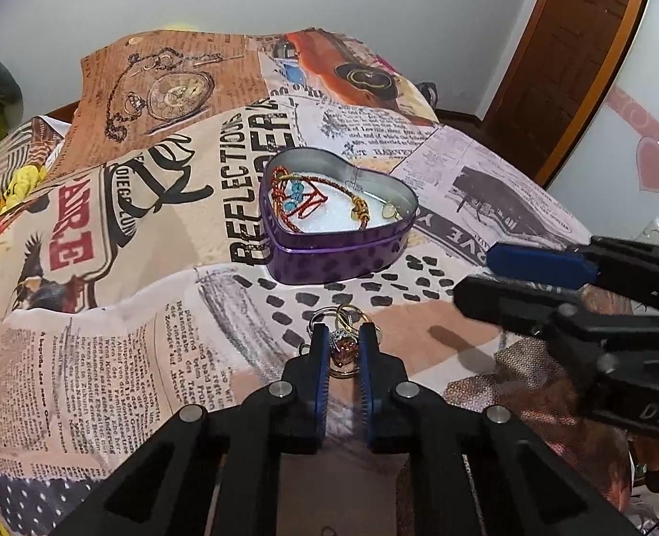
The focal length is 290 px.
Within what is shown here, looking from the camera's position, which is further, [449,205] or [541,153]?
[541,153]

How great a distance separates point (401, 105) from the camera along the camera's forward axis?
0.58 metres

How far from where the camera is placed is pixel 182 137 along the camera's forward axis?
11.04 inches

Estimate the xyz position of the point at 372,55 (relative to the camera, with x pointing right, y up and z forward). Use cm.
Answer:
(10.7, 56.6, 63.1)

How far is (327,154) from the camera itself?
201mm

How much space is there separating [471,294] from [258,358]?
9.4 centimetres

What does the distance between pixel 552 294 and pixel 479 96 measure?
2.34 metres

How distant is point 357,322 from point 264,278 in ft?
0.18

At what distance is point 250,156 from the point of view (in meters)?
0.23

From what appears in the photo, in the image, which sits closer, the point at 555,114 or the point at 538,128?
the point at 555,114

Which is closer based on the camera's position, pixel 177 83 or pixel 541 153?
pixel 177 83

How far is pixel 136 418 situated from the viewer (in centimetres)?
10.4

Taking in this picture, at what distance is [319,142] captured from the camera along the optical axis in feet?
0.87

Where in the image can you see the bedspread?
(106, 381)

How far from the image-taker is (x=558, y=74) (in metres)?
1.09

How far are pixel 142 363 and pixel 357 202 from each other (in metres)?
0.16

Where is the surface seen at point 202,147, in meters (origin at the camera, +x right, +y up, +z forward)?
(-0.120, 0.110, 0.240)

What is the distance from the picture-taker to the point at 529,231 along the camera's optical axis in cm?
23.0
